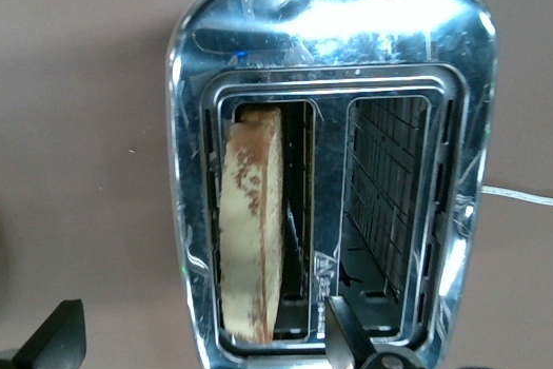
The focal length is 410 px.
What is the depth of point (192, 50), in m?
0.176
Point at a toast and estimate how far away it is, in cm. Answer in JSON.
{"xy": [251, 224], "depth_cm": 16.6}
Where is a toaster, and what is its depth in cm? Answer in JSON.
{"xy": [330, 19], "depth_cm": 17.0}
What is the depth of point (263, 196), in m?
0.165
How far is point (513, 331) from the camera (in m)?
0.449
